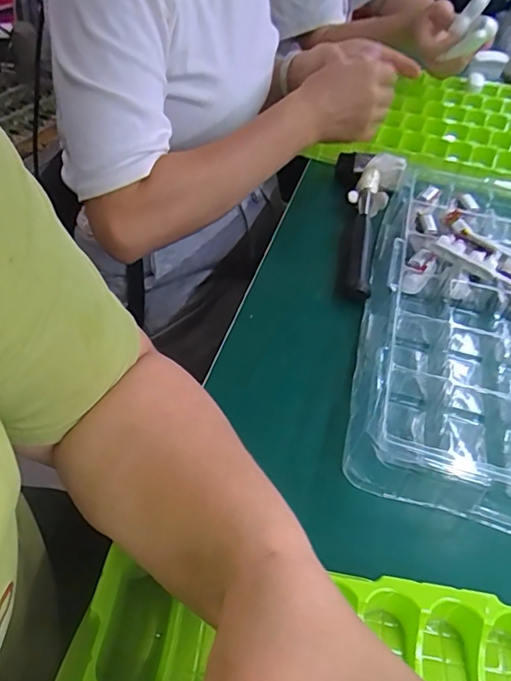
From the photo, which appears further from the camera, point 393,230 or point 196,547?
point 393,230

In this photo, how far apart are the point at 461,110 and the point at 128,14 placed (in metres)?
0.530

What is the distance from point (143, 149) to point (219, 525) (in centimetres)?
38.4

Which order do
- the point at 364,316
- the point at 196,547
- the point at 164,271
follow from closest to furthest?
1. the point at 196,547
2. the point at 364,316
3. the point at 164,271

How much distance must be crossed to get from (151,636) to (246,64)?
0.598m

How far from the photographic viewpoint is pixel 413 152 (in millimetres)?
701

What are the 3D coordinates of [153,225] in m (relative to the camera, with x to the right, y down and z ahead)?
(-0.100, -0.108, 0.510)

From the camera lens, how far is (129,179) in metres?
0.487

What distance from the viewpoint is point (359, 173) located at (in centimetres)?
65.0

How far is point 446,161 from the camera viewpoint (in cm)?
68.0

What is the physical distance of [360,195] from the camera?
2.050ft

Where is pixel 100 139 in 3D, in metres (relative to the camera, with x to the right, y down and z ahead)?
(-0.140, -0.175, 0.479)

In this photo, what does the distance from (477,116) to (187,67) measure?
47.3cm

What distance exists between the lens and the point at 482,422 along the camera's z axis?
0.398m

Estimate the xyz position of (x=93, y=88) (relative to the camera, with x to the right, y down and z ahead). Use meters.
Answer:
(-0.142, -0.215, 0.472)

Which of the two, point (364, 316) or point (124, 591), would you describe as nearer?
point (124, 591)

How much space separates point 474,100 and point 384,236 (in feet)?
1.241

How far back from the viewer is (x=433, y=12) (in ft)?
2.709

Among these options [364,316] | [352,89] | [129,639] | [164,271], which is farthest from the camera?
[164,271]

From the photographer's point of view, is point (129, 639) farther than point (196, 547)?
Yes

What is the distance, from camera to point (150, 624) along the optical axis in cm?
25.6

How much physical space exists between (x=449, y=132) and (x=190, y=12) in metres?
0.392

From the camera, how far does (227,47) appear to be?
0.598 meters
